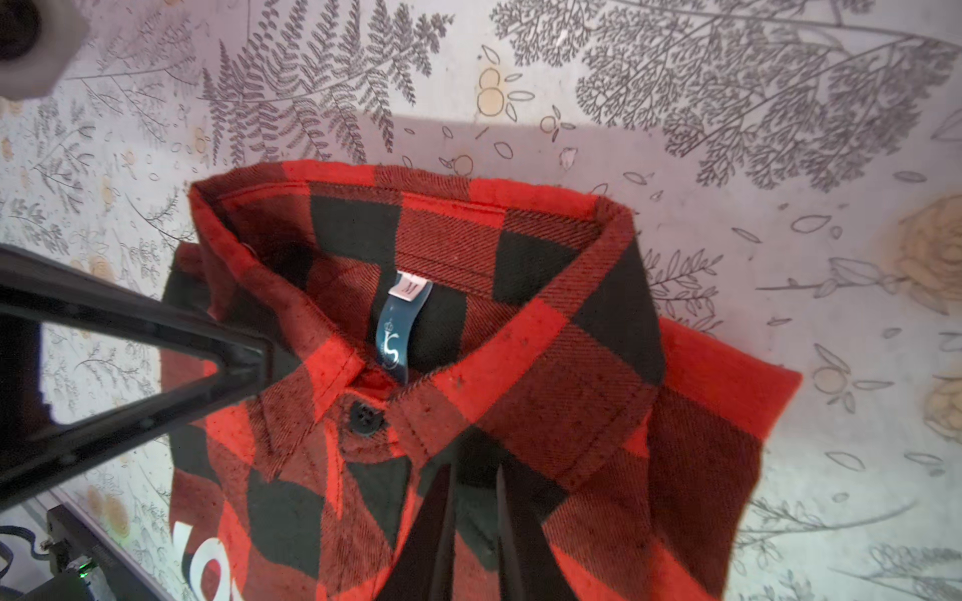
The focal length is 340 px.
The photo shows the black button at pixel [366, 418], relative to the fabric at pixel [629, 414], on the left.
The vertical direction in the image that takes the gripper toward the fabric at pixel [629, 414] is up.
